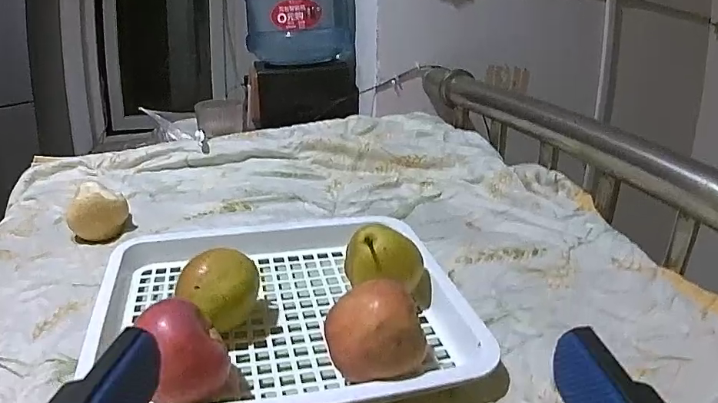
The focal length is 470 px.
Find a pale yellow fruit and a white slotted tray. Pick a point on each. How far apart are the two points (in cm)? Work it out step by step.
Pale yellow fruit: at (377, 253), depth ≈ 39.3 cm
White slotted tray: at (279, 350), depth ≈ 36.6 cm
Gap in the image plane ≈ 11.1 cm
Depth gap = 39.3 - 36.6 = 2.7 cm
Distance = sqrt(gap in the image plane^2 + depth gap^2) = sqrt(11.1^2 + 2.7^2) = 11.4 cm
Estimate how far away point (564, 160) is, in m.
0.688
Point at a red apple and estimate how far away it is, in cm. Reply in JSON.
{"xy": [194, 374], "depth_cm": 27.0}
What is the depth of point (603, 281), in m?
0.449
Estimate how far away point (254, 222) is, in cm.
57.7
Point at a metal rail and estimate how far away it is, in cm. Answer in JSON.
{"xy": [715, 194], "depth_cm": 38.9}
